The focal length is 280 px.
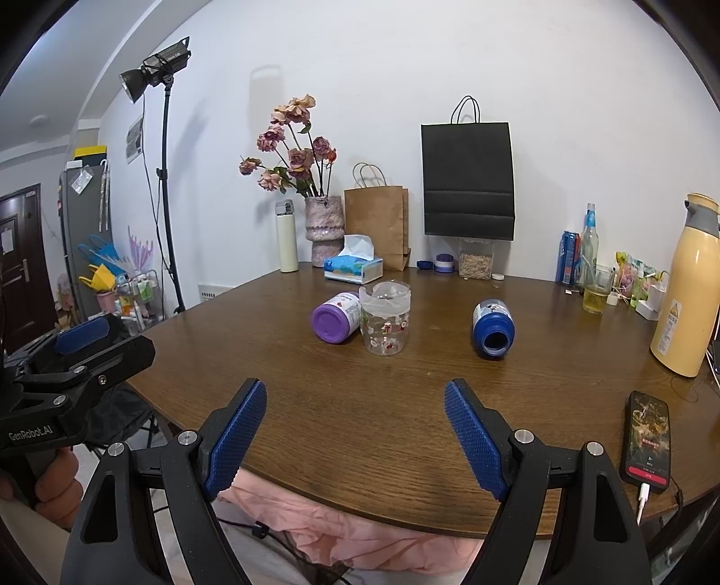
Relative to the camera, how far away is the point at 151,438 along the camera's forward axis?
0.828m

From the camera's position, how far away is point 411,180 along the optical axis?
804 millimetres

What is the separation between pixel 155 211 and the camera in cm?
139.2

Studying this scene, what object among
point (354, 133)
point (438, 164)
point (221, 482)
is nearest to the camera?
point (221, 482)

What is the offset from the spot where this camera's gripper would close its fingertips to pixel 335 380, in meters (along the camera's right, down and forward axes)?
(-0.027, 0.057, 0.209)

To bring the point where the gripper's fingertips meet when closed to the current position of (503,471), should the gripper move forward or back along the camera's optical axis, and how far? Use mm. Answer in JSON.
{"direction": "back", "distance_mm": 68}

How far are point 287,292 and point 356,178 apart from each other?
472 mm

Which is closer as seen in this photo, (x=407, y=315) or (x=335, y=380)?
(x=335, y=380)

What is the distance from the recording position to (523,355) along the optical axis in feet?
1.172

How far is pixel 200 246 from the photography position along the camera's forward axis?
1.300 m

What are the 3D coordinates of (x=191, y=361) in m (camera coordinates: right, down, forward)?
(-0.261, 0.088, 0.377)

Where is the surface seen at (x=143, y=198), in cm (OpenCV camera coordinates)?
(-149.6, -75.4, 141.3)

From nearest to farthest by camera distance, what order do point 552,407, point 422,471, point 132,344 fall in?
point 132,344 < point 422,471 < point 552,407

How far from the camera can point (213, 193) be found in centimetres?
114.1

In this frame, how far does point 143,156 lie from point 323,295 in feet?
6.038

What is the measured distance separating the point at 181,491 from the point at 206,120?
153.8cm

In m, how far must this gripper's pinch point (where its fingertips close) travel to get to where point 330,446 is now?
0.146

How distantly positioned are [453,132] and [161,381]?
2.747ft

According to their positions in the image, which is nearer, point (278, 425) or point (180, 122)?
point (278, 425)

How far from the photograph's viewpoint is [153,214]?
141.0 cm

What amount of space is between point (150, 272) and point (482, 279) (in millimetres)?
1997

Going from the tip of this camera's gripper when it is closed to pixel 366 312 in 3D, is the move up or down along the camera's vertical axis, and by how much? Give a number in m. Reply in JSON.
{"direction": "up", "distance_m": 0.026}

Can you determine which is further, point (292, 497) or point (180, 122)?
point (180, 122)

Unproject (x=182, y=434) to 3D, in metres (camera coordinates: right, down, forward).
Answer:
(-0.058, 0.043, 0.072)

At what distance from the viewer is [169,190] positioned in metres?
1.265

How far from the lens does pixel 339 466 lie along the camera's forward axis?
21.3cm

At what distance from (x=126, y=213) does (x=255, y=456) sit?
7.866 feet
